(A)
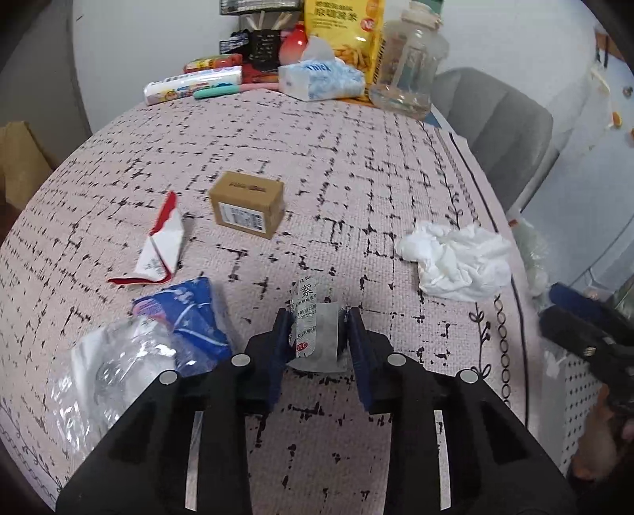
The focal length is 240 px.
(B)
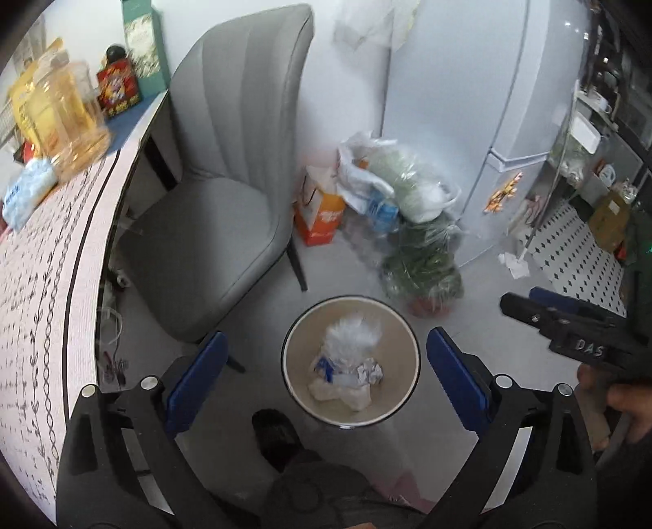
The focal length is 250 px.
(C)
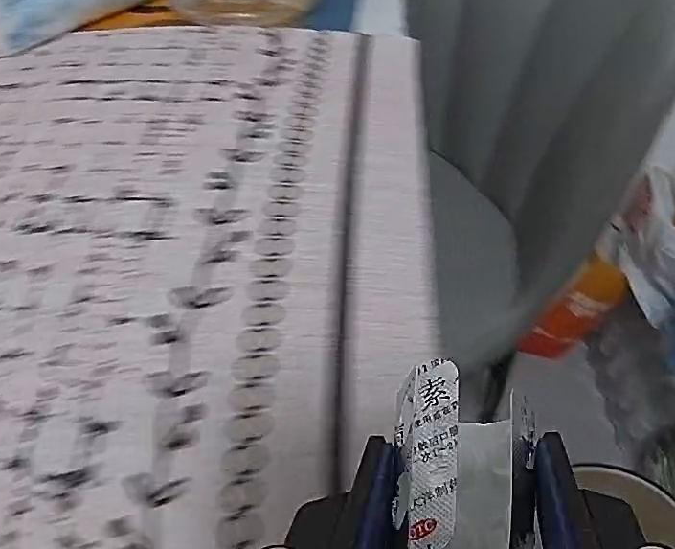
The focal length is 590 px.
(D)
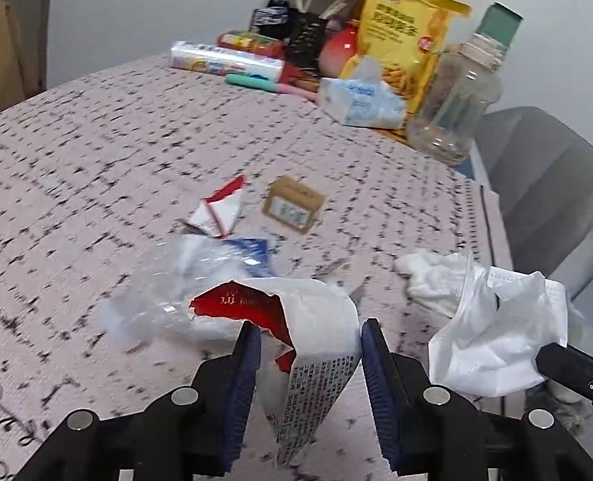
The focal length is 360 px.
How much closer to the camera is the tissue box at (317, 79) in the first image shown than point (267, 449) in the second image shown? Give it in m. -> 0.239 metres
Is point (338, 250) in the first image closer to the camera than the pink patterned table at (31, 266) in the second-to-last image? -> yes
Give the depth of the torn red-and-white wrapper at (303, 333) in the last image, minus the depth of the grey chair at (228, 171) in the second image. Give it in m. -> -0.544 metres
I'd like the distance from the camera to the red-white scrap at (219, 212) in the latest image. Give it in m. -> 0.298 metres
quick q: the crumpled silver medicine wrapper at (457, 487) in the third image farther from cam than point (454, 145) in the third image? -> no
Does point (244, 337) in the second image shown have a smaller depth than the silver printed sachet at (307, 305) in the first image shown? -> no
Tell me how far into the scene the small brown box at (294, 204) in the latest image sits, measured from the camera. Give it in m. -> 0.306 metres
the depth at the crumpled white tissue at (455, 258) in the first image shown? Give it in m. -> 0.137 metres
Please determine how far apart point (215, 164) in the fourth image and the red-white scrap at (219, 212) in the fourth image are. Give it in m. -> 0.091 metres
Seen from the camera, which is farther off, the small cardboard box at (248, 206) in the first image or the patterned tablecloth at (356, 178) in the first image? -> the patterned tablecloth
